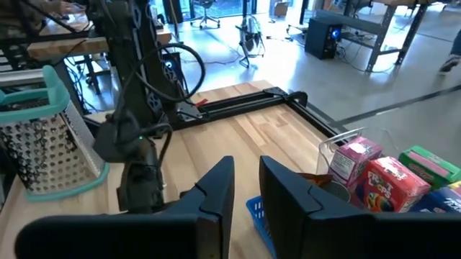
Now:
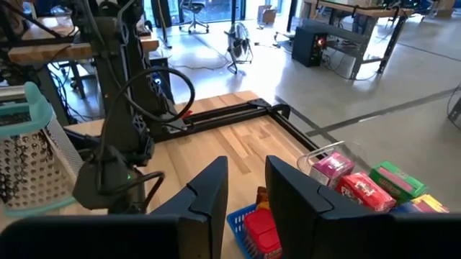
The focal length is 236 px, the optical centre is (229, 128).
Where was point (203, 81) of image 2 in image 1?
[215, 75]
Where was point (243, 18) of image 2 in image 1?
[254, 12]
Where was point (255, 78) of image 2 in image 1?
[268, 71]
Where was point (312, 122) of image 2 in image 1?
[327, 115]
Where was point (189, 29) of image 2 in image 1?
[200, 24]
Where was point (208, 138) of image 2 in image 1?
[224, 126]
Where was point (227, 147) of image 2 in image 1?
[243, 135]
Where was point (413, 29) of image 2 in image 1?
[433, 19]
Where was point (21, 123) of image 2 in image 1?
[39, 107]
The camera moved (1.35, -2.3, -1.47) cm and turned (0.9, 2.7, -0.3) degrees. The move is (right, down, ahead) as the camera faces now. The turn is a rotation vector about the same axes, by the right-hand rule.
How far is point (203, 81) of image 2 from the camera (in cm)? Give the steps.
Same point in image 1: (215, 75)
Lens distortion: small
Corrected for the turn = (215, 75) rotated by (-0.9, -2.7, 0.3) degrees = (204, 79)
Parallax in y = 79 - 81 = -2 px, too small to triangulate
Depth ≈ 306.0 cm
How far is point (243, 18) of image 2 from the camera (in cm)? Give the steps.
Same point in image 1: (254, 12)
Lens distortion: small
Corrected for the turn = (254, 12) rotated by (-0.9, -2.7, 0.3) degrees = (243, 17)
Parallax in y = 17 - 18 = -1 px, too small to triangulate
Depth ≈ 527.5 cm
